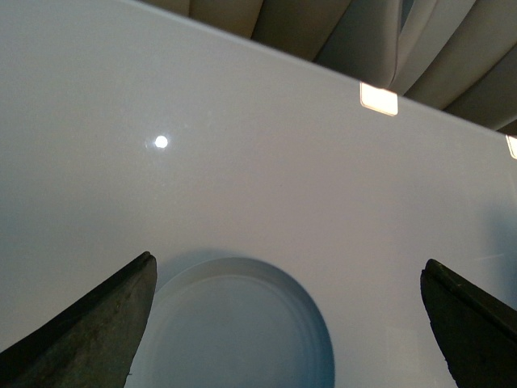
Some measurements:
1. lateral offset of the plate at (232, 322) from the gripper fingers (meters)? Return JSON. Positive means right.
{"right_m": -0.034}
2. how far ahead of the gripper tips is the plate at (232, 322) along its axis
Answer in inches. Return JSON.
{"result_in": 5.3}
